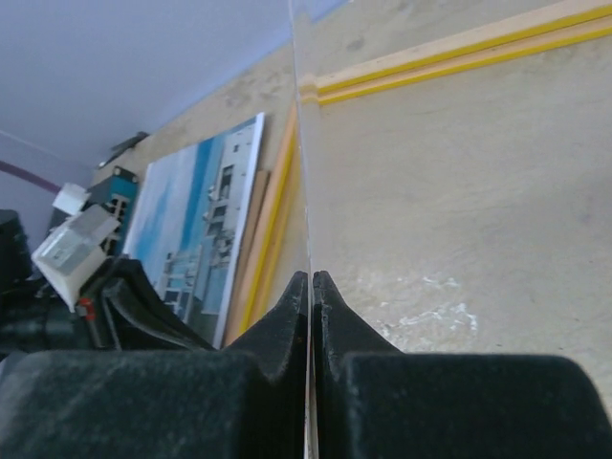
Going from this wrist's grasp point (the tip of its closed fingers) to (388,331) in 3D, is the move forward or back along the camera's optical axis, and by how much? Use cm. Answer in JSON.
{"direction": "forward", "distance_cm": 14.4}

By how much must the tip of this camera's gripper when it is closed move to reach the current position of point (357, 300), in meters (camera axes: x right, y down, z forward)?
(0.038, 0.038, 0.171)

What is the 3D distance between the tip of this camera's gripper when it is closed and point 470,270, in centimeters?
15.7

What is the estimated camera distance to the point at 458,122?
1.009ft

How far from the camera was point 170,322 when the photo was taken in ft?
1.158

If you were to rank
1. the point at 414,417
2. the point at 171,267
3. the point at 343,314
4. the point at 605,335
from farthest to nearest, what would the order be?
the point at 171,267, the point at 605,335, the point at 343,314, the point at 414,417

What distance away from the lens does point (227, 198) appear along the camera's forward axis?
488 millimetres

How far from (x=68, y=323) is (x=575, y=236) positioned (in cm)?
35.0

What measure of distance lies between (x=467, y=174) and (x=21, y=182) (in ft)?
2.919

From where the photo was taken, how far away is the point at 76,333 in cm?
31.4

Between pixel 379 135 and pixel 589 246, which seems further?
pixel 379 135

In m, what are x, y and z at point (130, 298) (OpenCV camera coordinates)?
(-0.138, 0.055, 0.329)

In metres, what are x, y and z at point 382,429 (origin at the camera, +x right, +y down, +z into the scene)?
(0.006, 0.015, 0.030)

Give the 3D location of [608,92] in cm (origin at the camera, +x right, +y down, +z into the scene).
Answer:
(18.1, -8.2, 24.2)

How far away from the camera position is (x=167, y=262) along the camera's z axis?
1.767 ft

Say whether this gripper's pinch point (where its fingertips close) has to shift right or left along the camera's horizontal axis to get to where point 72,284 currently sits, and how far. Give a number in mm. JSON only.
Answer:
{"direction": "left", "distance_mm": 171}

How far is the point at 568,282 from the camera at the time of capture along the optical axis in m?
0.226

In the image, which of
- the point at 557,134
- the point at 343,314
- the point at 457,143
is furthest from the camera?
the point at 457,143

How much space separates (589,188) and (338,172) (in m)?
0.200

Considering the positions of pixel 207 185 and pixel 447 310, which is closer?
pixel 447 310

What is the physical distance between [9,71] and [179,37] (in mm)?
314

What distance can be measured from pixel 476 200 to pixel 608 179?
75 millimetres

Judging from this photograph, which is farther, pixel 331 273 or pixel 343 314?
pixel 331 273

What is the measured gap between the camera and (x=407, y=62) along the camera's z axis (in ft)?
1.160

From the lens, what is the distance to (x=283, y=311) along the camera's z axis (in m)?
0.102

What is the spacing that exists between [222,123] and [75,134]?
428 mm

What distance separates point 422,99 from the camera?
33.9 centimetres
